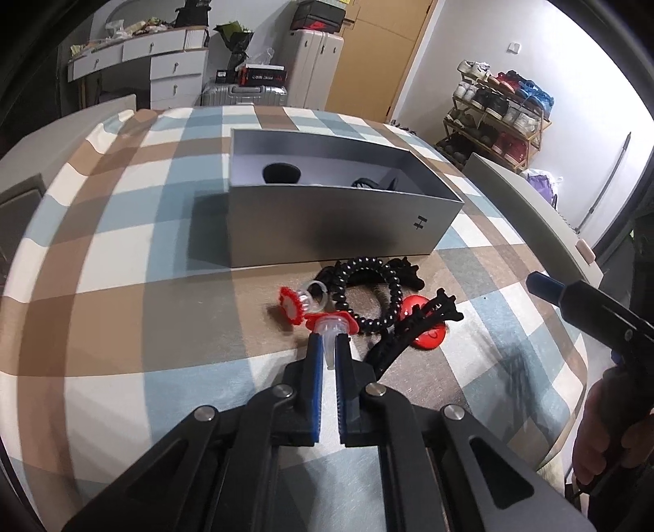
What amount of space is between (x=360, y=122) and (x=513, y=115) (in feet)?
4.031

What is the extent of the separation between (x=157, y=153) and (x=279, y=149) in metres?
0.189

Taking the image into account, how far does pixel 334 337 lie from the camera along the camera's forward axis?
4.84 inches

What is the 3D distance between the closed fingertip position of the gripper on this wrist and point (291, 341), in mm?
25

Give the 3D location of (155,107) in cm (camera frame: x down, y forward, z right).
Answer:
(-105.5, 99.0, -105.9)

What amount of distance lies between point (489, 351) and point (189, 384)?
0.722 ft

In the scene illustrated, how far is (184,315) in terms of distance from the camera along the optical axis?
0.133 m

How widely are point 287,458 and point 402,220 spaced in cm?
17.1

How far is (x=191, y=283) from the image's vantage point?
0.148 meters

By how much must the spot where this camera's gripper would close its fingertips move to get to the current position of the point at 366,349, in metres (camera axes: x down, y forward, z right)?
(0.008, 0.021, 0.025)

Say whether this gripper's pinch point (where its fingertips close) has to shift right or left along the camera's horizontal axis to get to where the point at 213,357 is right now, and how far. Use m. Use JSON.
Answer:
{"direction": "left", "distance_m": 0.062}

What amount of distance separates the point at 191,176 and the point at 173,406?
0.725 ft

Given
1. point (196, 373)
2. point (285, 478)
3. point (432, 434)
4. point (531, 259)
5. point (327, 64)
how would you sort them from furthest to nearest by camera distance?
point (327, 64) > point (531, 259) > point (196, 373) > point (285, 478) > point (432, 434)

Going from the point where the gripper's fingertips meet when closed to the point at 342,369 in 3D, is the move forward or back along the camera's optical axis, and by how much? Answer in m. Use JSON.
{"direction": "back", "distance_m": 0.040}

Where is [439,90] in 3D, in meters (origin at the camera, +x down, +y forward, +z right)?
(-1.651, 1.572, 0.972)

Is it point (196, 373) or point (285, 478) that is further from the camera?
point (196, 373)

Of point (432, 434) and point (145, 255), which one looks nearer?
point (432, 434)

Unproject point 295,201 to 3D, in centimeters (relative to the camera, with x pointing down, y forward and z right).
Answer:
(-4.4, 13.8, -1.8)

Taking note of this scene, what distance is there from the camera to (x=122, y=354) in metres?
0.105

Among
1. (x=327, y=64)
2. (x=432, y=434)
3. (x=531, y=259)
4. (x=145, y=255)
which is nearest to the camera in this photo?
(x=432, y=434)

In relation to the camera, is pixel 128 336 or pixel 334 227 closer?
pixel 128 336

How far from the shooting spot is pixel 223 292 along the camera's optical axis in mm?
151

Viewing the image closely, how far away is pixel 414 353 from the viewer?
0.158 m

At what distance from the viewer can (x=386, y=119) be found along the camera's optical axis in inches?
83.72

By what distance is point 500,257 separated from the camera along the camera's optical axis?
0.279 m

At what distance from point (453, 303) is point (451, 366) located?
47mm

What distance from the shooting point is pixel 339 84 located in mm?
1721
